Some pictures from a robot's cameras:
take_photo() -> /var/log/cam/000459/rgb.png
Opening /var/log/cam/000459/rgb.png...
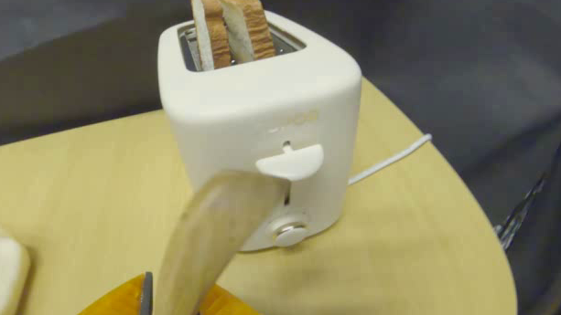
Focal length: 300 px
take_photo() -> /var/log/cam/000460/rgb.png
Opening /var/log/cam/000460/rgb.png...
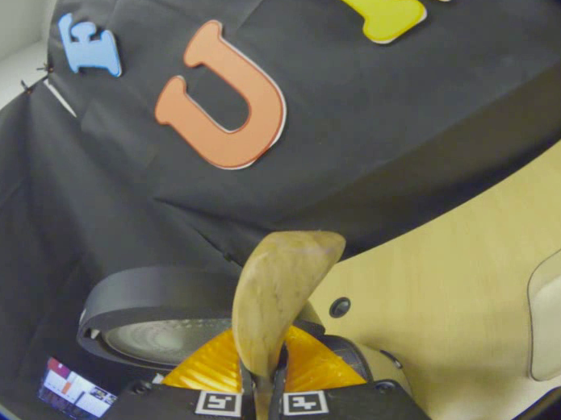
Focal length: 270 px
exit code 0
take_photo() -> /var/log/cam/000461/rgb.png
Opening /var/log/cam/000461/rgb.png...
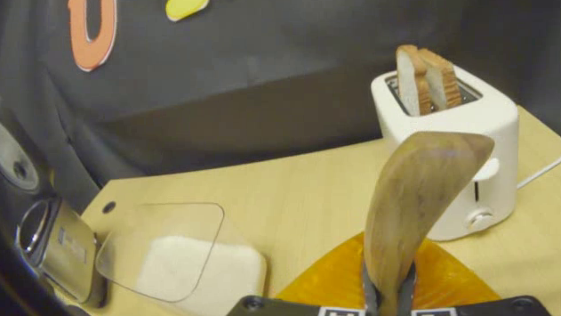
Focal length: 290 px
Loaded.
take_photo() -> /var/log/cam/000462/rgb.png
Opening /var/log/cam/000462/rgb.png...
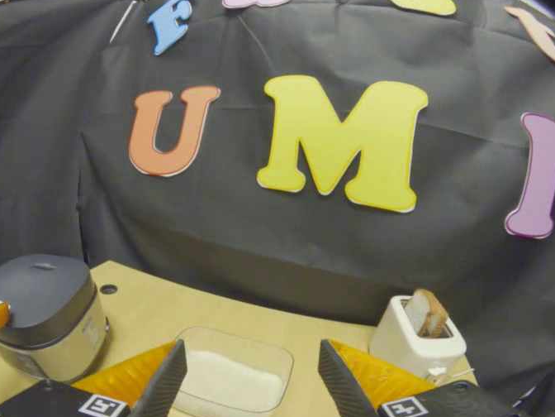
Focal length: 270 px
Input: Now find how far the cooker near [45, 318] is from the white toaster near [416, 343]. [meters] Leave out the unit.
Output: 0.561
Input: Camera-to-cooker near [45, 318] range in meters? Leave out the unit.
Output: 0.238
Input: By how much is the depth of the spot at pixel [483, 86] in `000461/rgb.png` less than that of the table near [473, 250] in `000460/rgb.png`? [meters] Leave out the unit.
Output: 0.139
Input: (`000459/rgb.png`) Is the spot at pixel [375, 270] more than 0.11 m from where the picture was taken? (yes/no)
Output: yes
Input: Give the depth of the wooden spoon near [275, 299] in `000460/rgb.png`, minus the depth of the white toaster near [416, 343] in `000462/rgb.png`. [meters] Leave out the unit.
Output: -0.252
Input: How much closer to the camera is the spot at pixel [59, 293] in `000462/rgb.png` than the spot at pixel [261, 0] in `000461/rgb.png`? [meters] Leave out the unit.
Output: 0.094
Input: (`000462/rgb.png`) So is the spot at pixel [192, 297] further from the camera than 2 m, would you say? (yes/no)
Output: no
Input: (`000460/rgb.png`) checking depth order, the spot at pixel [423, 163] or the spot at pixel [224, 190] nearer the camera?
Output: spot at pixel [423, 163]
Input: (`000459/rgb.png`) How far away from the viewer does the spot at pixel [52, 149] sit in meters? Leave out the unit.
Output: 0.385
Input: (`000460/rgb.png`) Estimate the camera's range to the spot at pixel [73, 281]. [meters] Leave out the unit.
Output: 0.709
